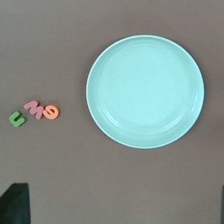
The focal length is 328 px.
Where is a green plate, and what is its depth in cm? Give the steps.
Pixel: (144, 90)
Edges: (85, 91), (204, 91)
Size in pixels = 204 - 85 = 119 px
Actual size: about 20.0 cm
Depth = focal length * actual size / size in pixels = 328 * 20.0 / 119 = 55.1 cm
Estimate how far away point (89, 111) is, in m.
0.585
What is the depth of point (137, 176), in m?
0.612
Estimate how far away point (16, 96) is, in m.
0.580
